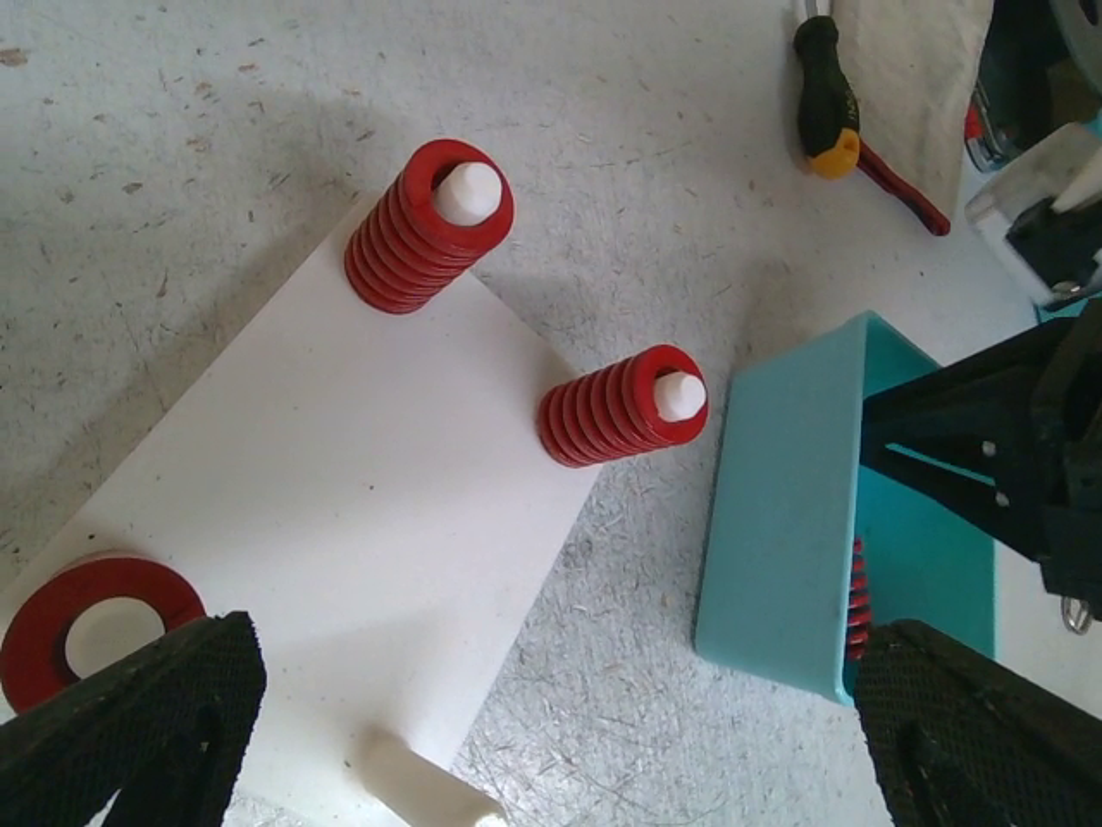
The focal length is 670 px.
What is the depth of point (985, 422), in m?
0.210
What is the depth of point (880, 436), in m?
0.254
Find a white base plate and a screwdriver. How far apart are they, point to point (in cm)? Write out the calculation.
White base plate: at (350, 483), depth ≈ 19.4 cm
Screwdriver: at (829, 119), depth ≈ 36.8 cm
Offset across the image ≈ 27.9 cm
Depth offset = 36.8 - 19.4 = 17.4 cm
Total distance = √(offset across the image² + depth offset²) = √(27.9² + 17.4²) = 32.9 cm
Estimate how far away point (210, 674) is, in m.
0.083
